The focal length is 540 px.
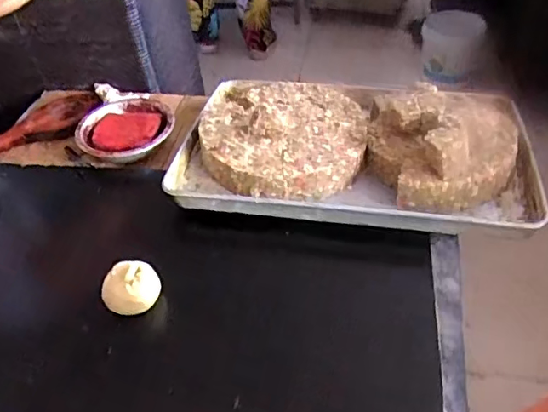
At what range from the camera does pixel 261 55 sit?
2698mm

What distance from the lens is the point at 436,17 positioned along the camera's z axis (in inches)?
85.29

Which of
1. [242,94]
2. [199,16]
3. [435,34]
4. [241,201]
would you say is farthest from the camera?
[199,16]

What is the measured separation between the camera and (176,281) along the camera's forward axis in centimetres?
87.1

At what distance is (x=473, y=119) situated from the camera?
2.858 ft

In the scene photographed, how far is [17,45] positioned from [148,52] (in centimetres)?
28.2

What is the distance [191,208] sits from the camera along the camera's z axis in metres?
0.898

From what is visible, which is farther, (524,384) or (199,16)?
(199,16)

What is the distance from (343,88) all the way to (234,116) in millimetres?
237

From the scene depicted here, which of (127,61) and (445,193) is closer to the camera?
(445,193)

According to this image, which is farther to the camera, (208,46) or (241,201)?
(208,46)

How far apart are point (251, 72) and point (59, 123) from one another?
5.897 feet

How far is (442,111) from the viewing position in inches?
37.46

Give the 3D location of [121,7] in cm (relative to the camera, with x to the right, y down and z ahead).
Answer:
(-31.9, -41.5, 112.2)

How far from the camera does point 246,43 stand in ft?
8.505

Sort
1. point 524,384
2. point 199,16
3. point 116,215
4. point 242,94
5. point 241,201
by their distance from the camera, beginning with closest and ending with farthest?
point 241,201, point 116,215, point 242,94, point 524,384, point 199,16

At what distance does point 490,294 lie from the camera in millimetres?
1695

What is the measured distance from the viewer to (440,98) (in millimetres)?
977

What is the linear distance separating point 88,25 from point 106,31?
1.58 inches

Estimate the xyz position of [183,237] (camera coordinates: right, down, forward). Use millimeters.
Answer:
(-158, 54, 935)

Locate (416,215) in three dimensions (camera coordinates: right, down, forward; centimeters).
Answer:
(21.5, 1.5, 81.0)

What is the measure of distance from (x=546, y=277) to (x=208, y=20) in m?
1.801

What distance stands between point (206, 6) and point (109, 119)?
62.76 inches
